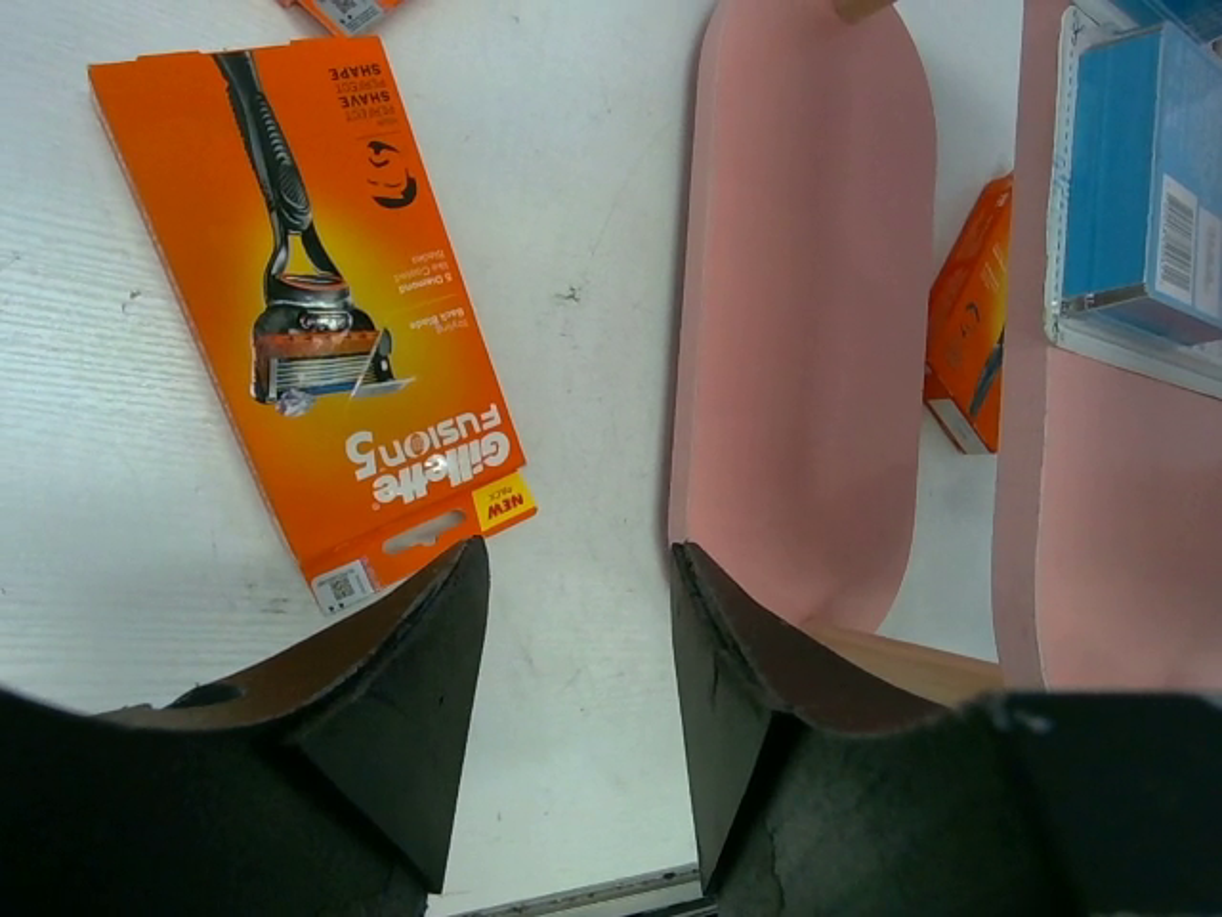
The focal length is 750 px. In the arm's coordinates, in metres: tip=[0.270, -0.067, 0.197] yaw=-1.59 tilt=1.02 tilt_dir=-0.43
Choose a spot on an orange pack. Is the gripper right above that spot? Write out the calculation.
Orange pack: at (965, 348)
Going straight down, the gripper lands at: (365, 514)
Gap right in the picture: about 0.386 m
Gap up in the picture: about 0.101 m
Picture right, in the arm's axes = (cos(yaw), sin(yaw)) = (cos(-1.59), sin(-1.59)) = (-0.019, -1.000)
Picture up, in the arm's axes = (-sin(yaw), cos(yaw)) = (1.000, -0.019)
Move = gap right * picture right + gap up * picture up = 0.386 * (-0.019, -1.000) + 0.101 * (1.000, -0.019) = (0.094, -0.388) m
Target = tip + move = (0.270, -0.067) + (0.094, -0.388) = (0.364, -0.455) m
Distance to move = sqrt(0.094^2 + (-0.388)^2) = 0.399 m
Lined up (within 0.02 m)? 0.399 >= 0.02, so no
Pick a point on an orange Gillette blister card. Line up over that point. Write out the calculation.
Orange Gillette blister card: at (273, 163)
Going straight down, the gripper lands at: (365, 514)
Gap right in the picture: about -0.035 m
Gap up in the picture: about 0.124 m
Picture right, in the arm's axes = (cos(yaw), sin(yaw)) = (cos(-1.59), sin(-1.59)) = (-0.019, -1.000)
Picture up, in the arm's axes = (-sin(yaw), cos(yaw)) = (1.000, -0.019)
Move = gap right * picture right + gap up * picture up = -0.035 * (-0.019, -1.000) + 0.124 * (1.000, -0.019) = (0.125, 0.033) m
Target = tip + move = (0.270, -0.067) + (0.125, 0.033) = (0.395, -0.034) m
Distance to move = sqrt(0.125^2 + 0.033^2) = 0.129 m
Already lined up (within 0.02 m)? 0.129 >= 0.02, so no
